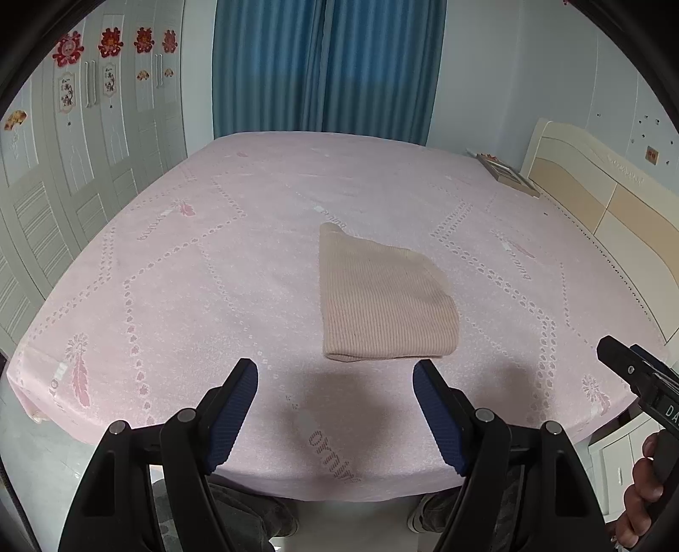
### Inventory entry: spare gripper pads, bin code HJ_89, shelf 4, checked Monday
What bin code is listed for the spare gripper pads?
The bin code for the spare gripper pads is HJ_89.

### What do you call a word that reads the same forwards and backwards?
A palindrome

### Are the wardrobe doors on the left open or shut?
Shut

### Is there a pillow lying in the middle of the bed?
No, there's no pillow in the middle of the bed.

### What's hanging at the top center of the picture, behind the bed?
Blue curtains

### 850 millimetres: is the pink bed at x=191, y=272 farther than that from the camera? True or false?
False.

